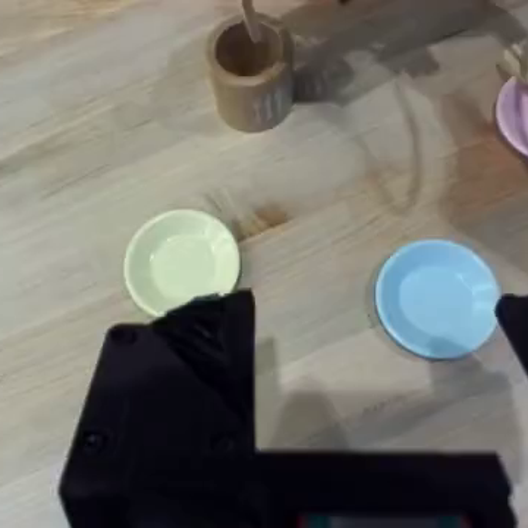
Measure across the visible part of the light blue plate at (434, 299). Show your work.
True size ~ 8.0 cm
Edges: (428, 358), (443, 239)
Apparent size = sqrt((443 - 428)**2 + (358 - 239)**2) = 120 px
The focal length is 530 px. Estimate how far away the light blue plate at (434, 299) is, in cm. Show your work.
Distance = focal length * true size / apparent size = 530 * 8.0 / 120 = 35.3 cm
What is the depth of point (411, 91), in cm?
40.1
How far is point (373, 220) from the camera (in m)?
0.375
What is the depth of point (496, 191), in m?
0.375
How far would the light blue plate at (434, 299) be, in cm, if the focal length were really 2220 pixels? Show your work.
Distance = focal length * true size / apparent size = 2220 * 8.0 / 120 = 148.0 cm
